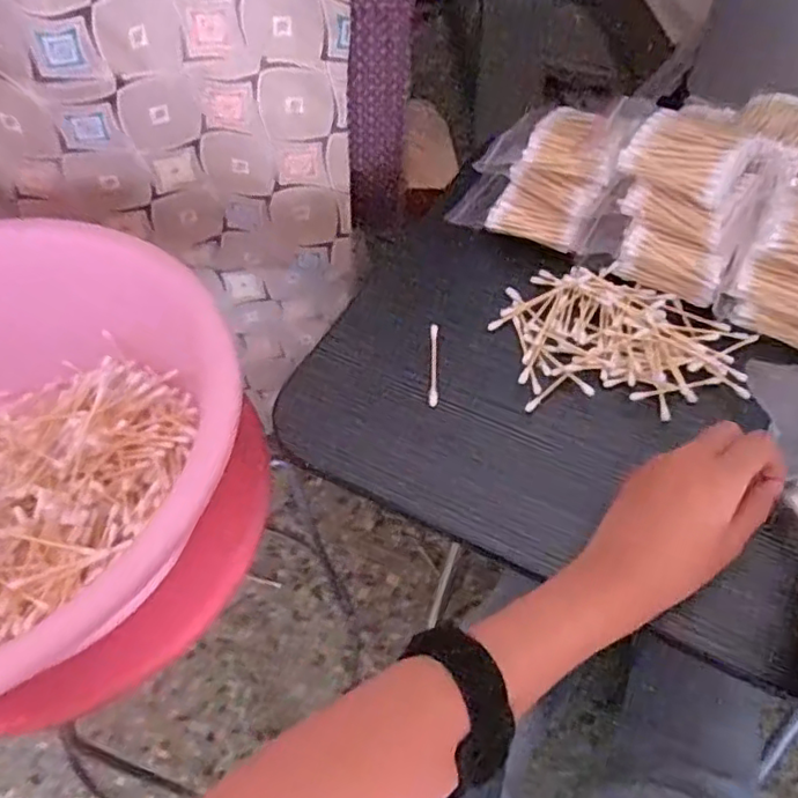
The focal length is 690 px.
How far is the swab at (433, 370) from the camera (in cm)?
46.9
